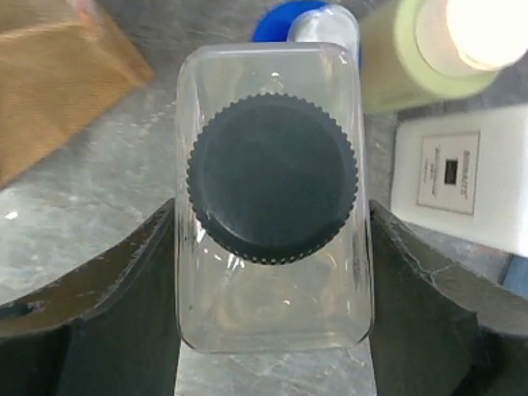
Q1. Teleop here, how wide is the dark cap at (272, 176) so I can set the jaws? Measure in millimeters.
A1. 37 mm

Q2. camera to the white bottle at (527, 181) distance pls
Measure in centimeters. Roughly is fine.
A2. 25 cm

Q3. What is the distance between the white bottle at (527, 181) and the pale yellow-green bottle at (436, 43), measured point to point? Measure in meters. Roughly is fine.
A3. 0.08 m

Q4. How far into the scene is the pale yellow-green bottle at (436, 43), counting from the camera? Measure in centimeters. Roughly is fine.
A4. 26 cm

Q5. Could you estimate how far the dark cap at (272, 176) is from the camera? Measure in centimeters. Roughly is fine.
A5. 11 cm

